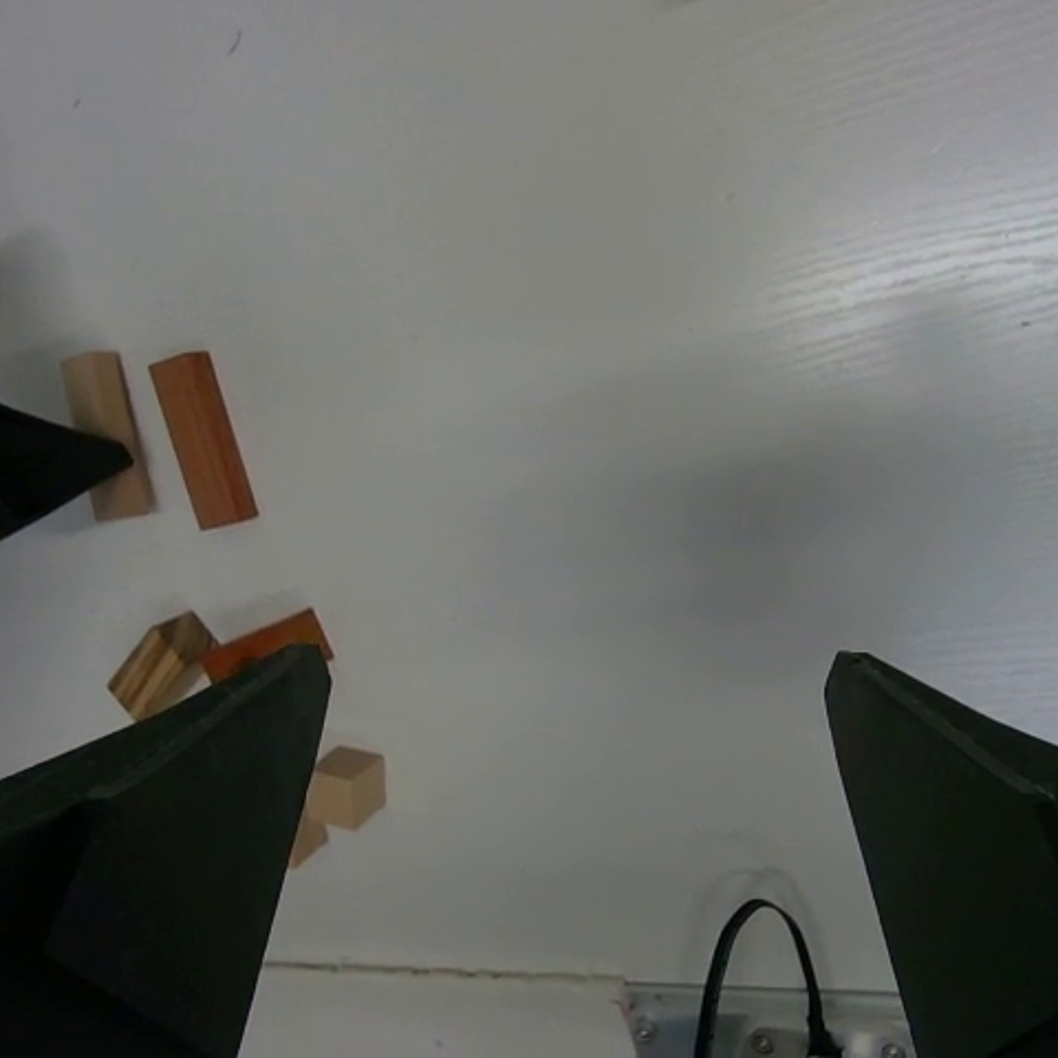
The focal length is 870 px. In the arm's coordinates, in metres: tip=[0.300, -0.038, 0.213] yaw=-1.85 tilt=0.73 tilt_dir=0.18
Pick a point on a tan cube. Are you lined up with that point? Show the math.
Tan cube: at (342, 799)
Going straight down, the gripper lands at: (782, 482)
Gap right in the picture ~ -0.212 m
Gap up in the picture ~ -0.171 m
Picture right, in the arm's axes = (cos(yaw), sin(yaw)) = (cos(-1.85), sin(-1.85)) = (-0.276, -0.961)
Picture up, in the arm's axes = (-sin(yaw), cos(yaw)) = (0.961, -0.276)
Move = gap right * picture right + gap up * picture up = -0.212 * (-0.276, -0.961) + (-0.171) * (0.961, -0.276) = (-0.106, 0.251) m
Target = tip + move = (0.300, -0.038) + (-0.106, 0.251) = (0.194, 0.213) m
Length of the move = sqrt((-0.106)**2 + 0.251**2) = 0.272 m
Lined up (within 0.02 m)? 0.272 >= 0.02, so no
